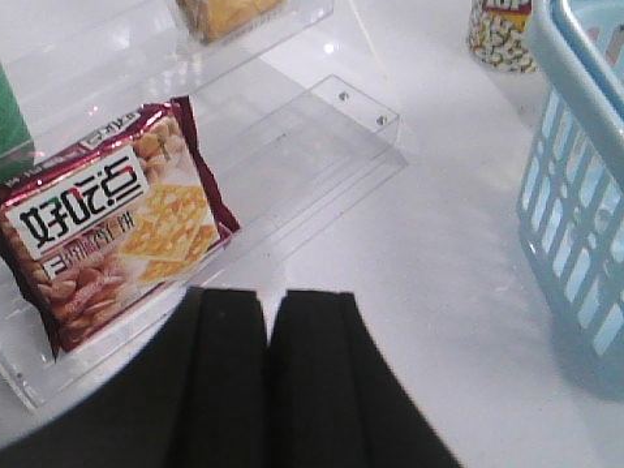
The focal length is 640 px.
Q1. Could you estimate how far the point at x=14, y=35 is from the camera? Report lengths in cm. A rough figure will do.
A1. Approximately 64 cm.

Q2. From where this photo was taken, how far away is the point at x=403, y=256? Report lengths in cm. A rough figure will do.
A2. The point at x=403, y=256 sits about 48 cm away.

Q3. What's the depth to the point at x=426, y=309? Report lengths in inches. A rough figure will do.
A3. About 18 in from the camera.

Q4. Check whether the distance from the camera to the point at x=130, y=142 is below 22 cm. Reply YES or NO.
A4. NO

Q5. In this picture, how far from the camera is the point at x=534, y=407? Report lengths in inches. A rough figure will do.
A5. 16 in or so.

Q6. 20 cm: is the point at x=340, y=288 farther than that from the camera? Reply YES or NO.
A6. YES

